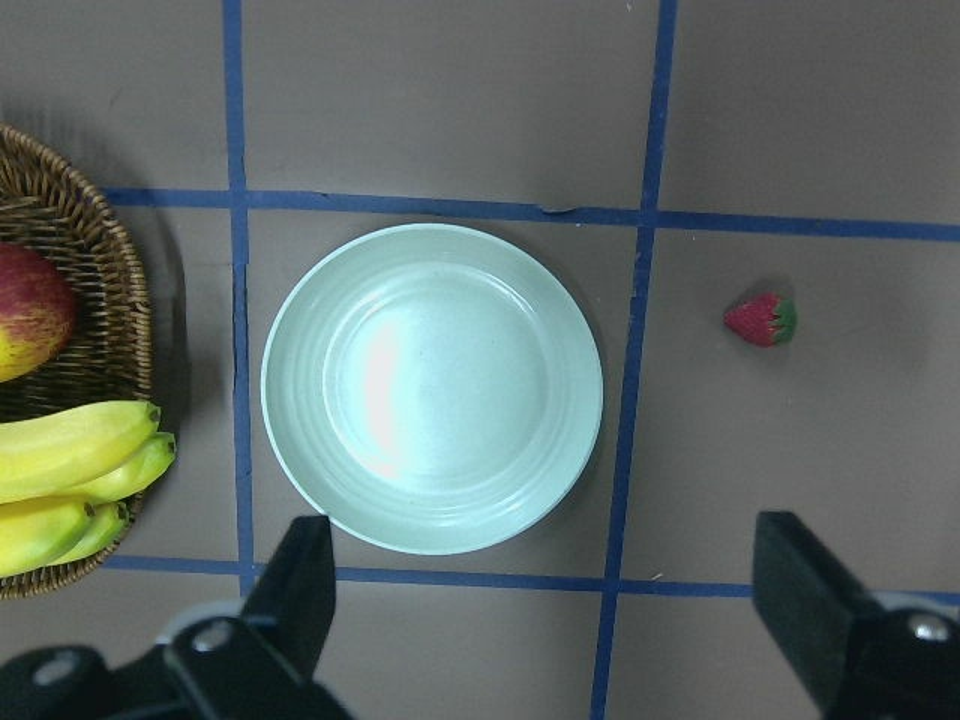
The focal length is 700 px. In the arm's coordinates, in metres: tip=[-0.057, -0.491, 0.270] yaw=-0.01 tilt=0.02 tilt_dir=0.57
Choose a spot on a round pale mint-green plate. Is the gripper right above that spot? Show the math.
Round pale mint-green plate: at (431, 381)
Where the gripper would land: (513, 337)
Error right in the image ≈ -0.050 m
Error up in the image ≈ -0.025 m
Image right, in the arm's axes = (cos(yaw), sin(yaw)) = (cos(-0.01), sin(-0.01)) = (1.000, -0.010)
Image up, in the arm's axes = (-sin(yaw), cos(yaw)) = (0.010, 1.000)
Move = error right × image right + error up × image up = -0.050 × (1.000, -0.010) + (-0.025) × (0.010, 1.000) = (-0.050, -0.025) m
Target = tip + move = (-0.057, -0.491) + (-0.050, -0.025) = (-0.107, -0.516) m
Length of the move = √((-0.050)² + (-0.025)²) = 0.056 m
Lined up (within 0.02 m)? 0.056 ≥ 0.02, so no
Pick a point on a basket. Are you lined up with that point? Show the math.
Basket: at (54, 213)
Where the gripper would land: (513, 337)
Error right in the image ≈ -0.262 m
Error up in the image ≈ 0.076 m
Image right, in the arm's axes = (cos(yaw), sin(yaw)) = (cos(-0.01), sin(-0.01)) = (1.000, -0.010)
Image up, in the arm's axes = (-sin(yaw), cos(yaw)) = (0.010, 1.000)
Move = error right × image right + error up × image up = -0.262 × (1.000, -0.010) + 0.076 × (0.010, 1.000) = (-0.261, 0.079) m
Target = tip + move = (-0.057, -0.491) + (-0.261, 0.079) = (-0.318, -0.412) m
Length of the move = √((-0.261)² + 0.079²) = 0.273 m
Lined up (within 0.02 m)? 0.273 ≥ 0.02, so no
